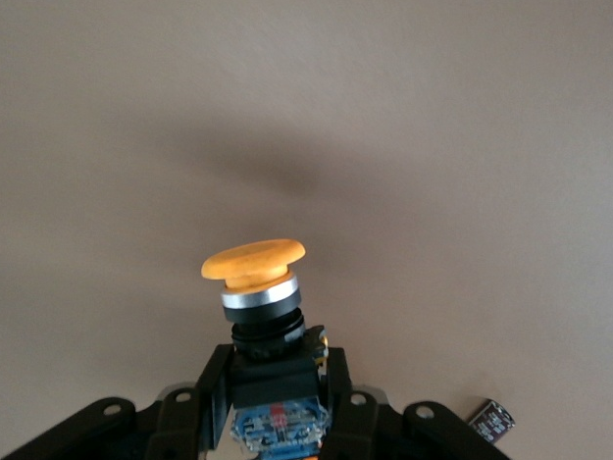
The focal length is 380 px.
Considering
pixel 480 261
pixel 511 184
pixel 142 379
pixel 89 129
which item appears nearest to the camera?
pixel 89 129

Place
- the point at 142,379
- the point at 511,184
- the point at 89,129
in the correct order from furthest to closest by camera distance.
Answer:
the point at 142,379 > the point at 511,184 > the point at 89,129

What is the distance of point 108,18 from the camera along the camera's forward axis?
0.913 feet

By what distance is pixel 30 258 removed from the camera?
33.6cm

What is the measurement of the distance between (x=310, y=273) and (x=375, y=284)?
6.2 cm

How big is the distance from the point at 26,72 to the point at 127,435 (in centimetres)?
30.4

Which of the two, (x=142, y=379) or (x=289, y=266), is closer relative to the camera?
(x=289, y=266)

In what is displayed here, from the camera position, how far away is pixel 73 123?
11.85 inches

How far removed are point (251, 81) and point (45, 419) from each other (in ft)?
1.314

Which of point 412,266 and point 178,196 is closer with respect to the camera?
point 178,196

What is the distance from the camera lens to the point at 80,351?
368mm

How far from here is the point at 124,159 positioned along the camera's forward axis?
31.1cm

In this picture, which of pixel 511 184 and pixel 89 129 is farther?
pixel 511 184

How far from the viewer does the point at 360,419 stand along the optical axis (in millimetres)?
106

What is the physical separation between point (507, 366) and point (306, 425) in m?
0.333

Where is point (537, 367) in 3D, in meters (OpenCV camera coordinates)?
(0.241, 0.143, 0.389)

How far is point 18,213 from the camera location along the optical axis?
323 millimetres

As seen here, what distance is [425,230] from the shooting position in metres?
0.338

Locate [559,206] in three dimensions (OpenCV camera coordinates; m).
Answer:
(0.225, -0.021, 0.334)

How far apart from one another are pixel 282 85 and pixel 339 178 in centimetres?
8.7

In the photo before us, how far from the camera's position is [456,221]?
1.102ft

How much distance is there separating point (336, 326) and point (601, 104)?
0.966ft

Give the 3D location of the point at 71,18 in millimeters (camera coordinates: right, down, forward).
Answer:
(-173, -156, 278)
